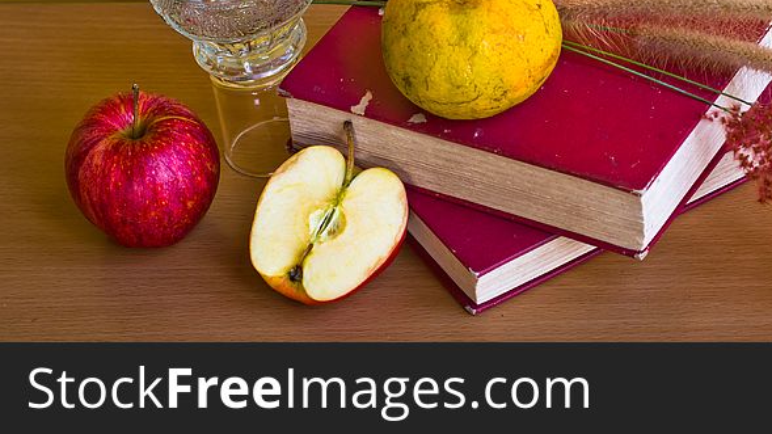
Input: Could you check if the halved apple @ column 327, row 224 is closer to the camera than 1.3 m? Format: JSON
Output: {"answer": true}
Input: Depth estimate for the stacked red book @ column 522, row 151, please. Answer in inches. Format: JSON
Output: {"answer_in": 32.9}
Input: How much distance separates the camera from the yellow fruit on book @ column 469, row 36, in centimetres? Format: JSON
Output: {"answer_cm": 82.2}
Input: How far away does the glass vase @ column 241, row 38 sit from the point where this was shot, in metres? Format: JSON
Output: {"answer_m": 0.887}
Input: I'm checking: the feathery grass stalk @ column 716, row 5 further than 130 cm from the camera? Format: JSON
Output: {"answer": false}
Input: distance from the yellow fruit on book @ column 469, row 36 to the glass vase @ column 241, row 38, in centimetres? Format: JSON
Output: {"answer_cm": 12.3}
